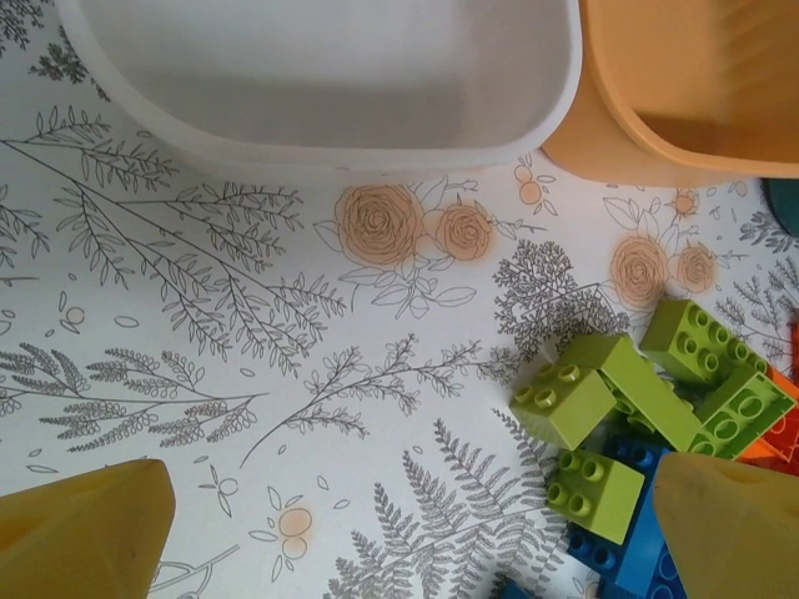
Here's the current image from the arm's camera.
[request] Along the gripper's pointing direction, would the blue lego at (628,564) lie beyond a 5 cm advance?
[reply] yes
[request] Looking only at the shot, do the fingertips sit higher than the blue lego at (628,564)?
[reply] yes
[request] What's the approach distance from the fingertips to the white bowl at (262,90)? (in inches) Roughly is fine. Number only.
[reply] 6
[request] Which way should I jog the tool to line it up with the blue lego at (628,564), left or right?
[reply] right
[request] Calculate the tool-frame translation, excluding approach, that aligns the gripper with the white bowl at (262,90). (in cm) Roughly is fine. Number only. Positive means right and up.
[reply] -6, 6
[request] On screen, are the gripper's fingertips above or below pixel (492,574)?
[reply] above
